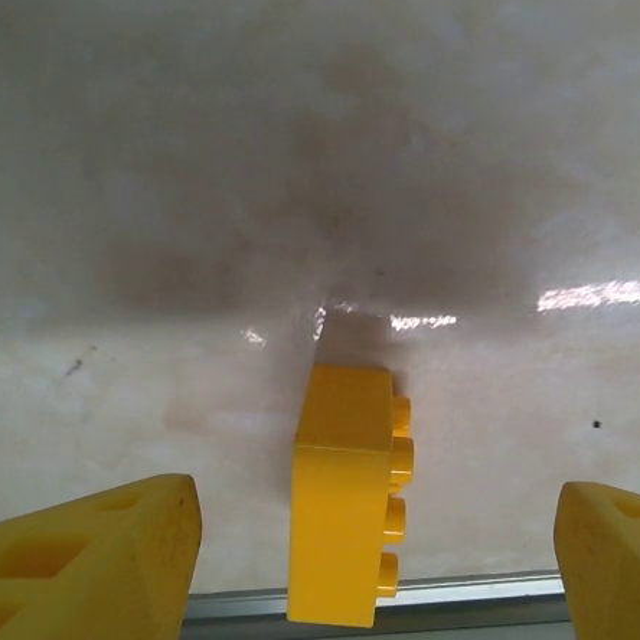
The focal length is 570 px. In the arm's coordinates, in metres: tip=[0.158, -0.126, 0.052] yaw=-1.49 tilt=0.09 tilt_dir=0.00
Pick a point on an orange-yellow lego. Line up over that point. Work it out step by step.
Orange-yellow lego: pixel (345, 489)
Going straight down, the gripper lands at: (378, 444)
Error right in the picture ≈ -0.007 m
Error up in the picture ≈ -0.008 m
Picture right, in the arm's axes = (cos(yaw), sin(yaw)) = (cos(-1.49), sin(-1.49)) = (0.081, -0.997)
Picture up, in the arm's axes = (-sin(yaw), cos(yaw)) = (0.997, 0.081)
Move = error right × picture right + error up × picture up = -0.007 × (0.081, -0.997) + (-0.008) × (0.997, 0.081) = (-0.009, 0.006) m
Goal = tip + move = (0.158, -0.126) + (-0.009, 0.006) = (0.149, -0.120) m
Length of the move = √((-0.009)² + 0.006²) = 0.011 m
Lined up before the move (within 0.02 m)? 0.011 < 0.02, so yes
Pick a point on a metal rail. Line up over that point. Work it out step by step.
Metal rail: pixel (459, 593)
Going straight down, the gripper lands at: (378, 444)
Error right in the picture ≈ 0.023 m
Error up in the picture ≈ -0.070 m
Picture right, in the arm's axes = (cos(yaw), sin(yaw)) = (cos(-1.49), sin(-1.49)) = (0.081, -0.997)
Picture up, in the arm's axes = (-sin(yaw), cos(yaw)) = (0.997, 0.081)
Move = error right × picture right + error up × picture up = 0.023 × (0.081, -0.997) + (-0.070) × (0.997, 0.081) = (-0.068, -0.029) m
Goal = tip + move = (0.158, -0.126) + (-0.068, -0.029) = (0.090, -0.155) m
Length of the move = √((-0.068)² + (-0.029)²) = 0.074 m
Lined up before the move (within 0.02 m)? 0.074 ≥ 0.02, so no
